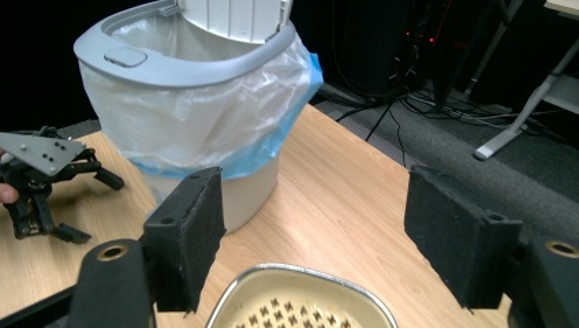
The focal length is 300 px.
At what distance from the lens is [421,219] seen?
0.09 metres

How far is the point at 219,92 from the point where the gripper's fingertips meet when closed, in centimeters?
16.4

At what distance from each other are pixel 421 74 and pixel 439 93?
358mm

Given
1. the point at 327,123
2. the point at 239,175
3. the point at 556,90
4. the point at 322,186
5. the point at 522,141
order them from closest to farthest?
the point at 239,175
the point at 322,186
the point at 327,123
the point at 556,90
the point at 522,141

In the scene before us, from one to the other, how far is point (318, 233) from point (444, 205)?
360 mm

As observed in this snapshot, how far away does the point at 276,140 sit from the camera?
0.969ft

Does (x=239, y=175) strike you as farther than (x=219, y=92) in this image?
Yes

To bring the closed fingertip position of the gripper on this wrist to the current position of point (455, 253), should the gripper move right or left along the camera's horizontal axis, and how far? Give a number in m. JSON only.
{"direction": "right", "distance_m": 0.034}

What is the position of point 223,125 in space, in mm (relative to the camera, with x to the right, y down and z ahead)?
(-58, -34, 265)

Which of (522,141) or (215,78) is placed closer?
(215,78)

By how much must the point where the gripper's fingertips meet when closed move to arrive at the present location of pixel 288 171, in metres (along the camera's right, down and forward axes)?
(-0.009, 0.007, 0.400)

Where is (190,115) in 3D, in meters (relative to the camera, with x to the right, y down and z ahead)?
(-0.083, -0.041, 0.250)

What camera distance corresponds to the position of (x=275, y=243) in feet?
1.35

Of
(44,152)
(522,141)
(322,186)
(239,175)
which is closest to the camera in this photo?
(239,175)

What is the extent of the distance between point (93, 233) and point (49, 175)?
4.04 inches

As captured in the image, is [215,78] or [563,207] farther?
[563,207]

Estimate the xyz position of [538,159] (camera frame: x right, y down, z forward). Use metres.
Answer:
(1.370, -0.024, 1.615)

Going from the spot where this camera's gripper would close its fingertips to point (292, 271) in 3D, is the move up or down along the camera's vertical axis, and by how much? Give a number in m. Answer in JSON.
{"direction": "down", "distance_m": 0.085}

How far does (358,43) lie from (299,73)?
1519mm

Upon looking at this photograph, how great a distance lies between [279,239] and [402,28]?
4.835ft

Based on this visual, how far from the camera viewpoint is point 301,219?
44.3 cm

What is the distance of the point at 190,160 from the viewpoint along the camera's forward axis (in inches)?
11.24

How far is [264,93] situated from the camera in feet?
0.88

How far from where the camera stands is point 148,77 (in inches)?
9.24

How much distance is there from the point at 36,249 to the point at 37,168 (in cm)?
12.5

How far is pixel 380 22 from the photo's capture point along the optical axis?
1.52 m

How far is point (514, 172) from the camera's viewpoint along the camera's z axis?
1.53 meters
